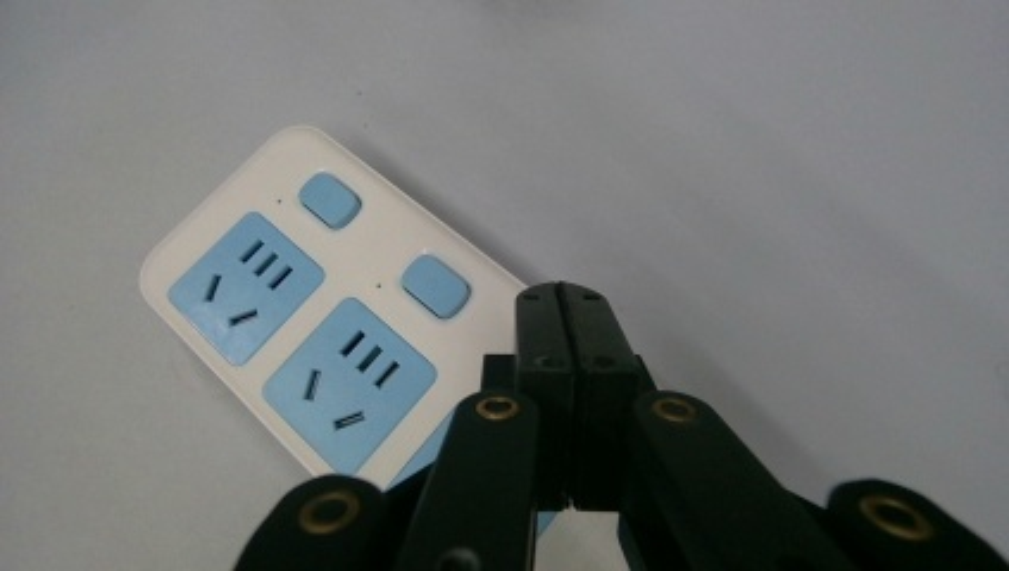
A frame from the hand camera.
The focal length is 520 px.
Can I get the width of the small blue switch button located at [431, 281] in mm? Leave out the unit. 12
Please estimate the real-world length of the small blue switch button located at [431, 281], taking its longest visible dimension. Measure in mm. Leave out the unit. 17
distance from camera to the small blue switch button located at [431, 281] in mm? Leave out the unit. 134
